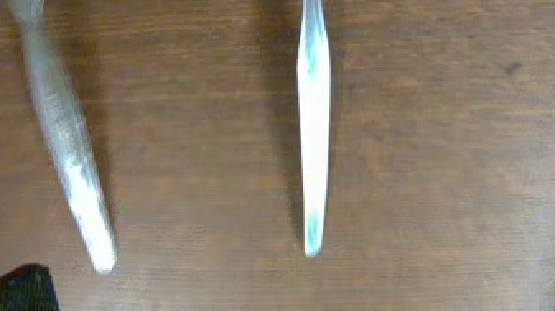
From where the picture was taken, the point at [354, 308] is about 0.19 metres away.
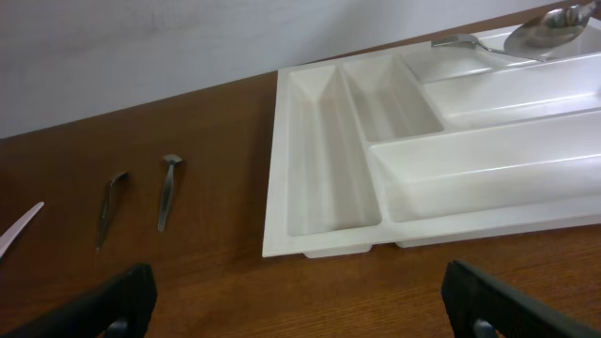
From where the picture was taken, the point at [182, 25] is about 0.52 metres away.
